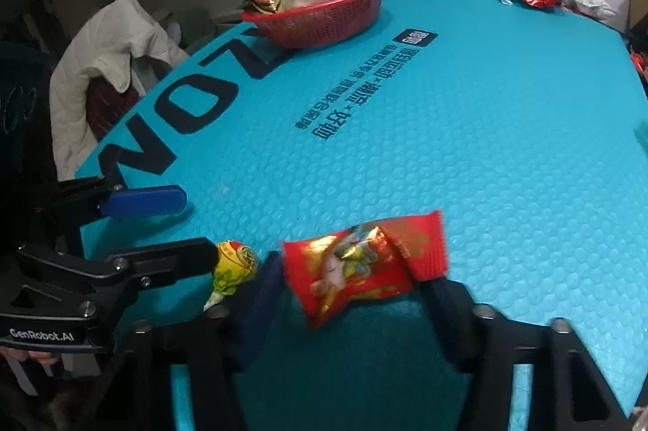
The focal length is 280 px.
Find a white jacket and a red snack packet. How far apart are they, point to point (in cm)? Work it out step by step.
White jacket: at (142, 38), depth ≈ 48.0 cm
Red snack packet: at (378, 259), depth ≈ 10.2 cm
Offset in the image plane ≈ 68.5 cm
Depth offset = 48.0 − 10.2 = 37.8 cm
Distance = √(offset in the image plane² + depth offset²) = √(68.5² + 37.8²) = 78.2 cm
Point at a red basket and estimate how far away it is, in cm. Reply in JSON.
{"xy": [331, 22], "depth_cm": 23.2}
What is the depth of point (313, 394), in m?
0.10
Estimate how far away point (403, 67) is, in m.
0.22
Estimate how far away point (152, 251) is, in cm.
9.0
